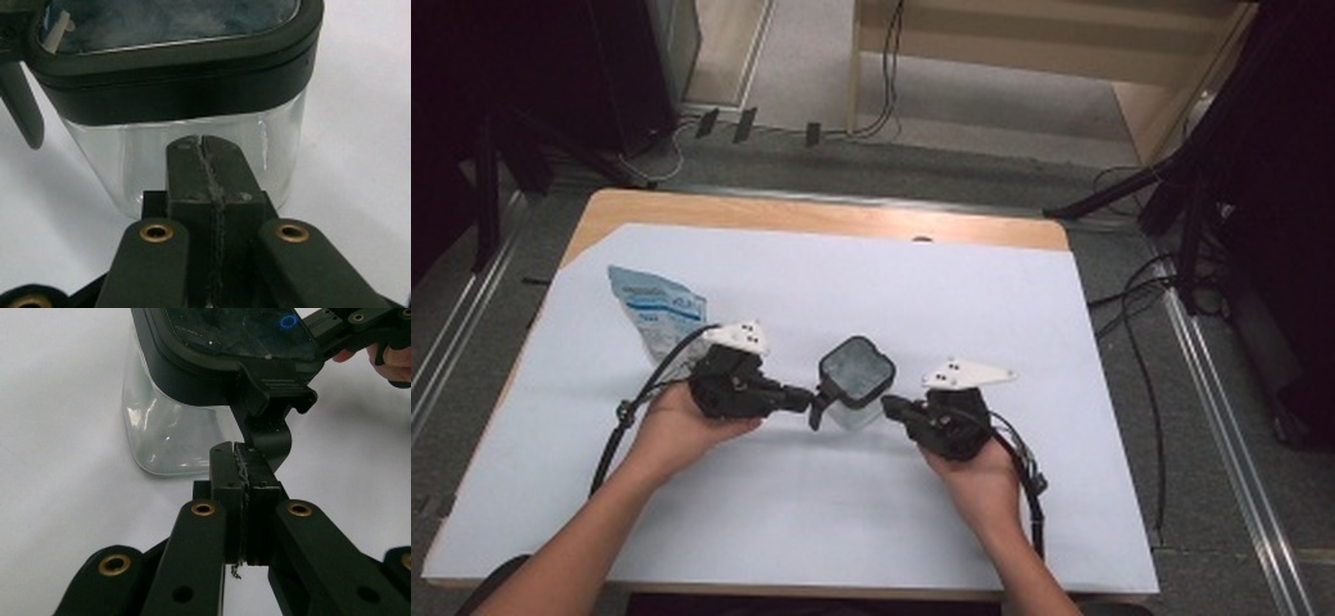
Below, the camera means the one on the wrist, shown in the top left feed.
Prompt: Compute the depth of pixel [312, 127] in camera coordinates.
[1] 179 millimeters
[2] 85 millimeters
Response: [1] 179 millimeters

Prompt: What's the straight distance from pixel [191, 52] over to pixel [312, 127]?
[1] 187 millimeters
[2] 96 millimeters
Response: [2] 96 millimeters

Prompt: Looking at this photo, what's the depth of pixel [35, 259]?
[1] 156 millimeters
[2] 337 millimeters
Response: [1] 156 millimeters

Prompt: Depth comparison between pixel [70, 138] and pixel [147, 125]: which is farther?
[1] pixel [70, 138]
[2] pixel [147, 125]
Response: [1] pixel [70, 138]

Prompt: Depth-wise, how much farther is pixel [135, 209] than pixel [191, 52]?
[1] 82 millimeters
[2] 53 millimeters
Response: [2] 53 millimeters

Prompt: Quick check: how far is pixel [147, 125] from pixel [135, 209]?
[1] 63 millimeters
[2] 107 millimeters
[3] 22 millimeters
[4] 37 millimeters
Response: [1] 63 millimeters

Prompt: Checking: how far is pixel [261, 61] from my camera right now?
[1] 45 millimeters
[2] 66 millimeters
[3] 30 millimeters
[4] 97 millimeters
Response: [4] 97 millimeters

